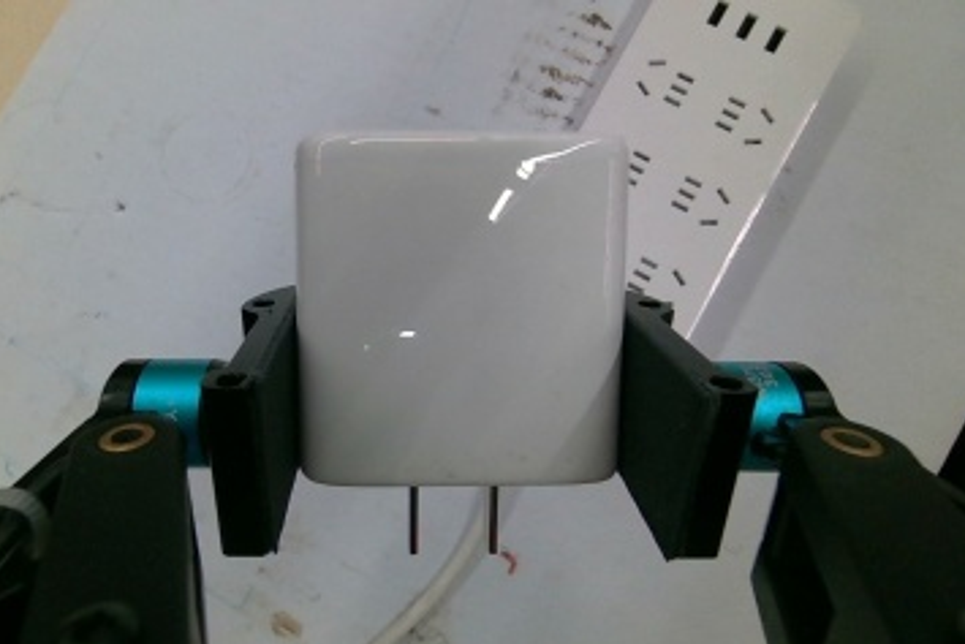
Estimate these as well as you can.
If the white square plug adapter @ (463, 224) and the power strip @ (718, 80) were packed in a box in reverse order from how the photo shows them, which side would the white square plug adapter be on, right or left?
Right
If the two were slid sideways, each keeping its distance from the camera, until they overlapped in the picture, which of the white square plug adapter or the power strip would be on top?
The white square plug adapter
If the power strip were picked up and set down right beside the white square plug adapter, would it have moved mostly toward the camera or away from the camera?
Toward the camera
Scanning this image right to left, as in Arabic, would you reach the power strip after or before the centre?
Before
